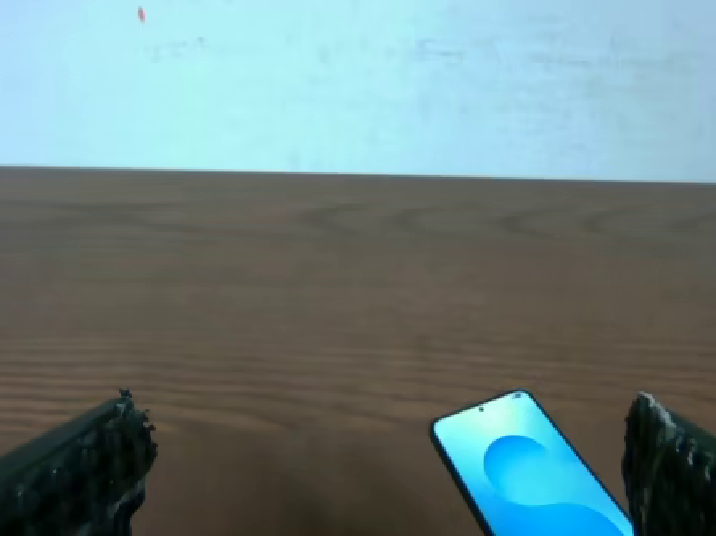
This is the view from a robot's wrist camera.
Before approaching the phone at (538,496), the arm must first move 8.0 cm right and 17.7 cm down.
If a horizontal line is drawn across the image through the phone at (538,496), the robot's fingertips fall above it.
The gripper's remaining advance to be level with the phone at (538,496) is 12.8 cm.
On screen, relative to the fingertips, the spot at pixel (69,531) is lower.
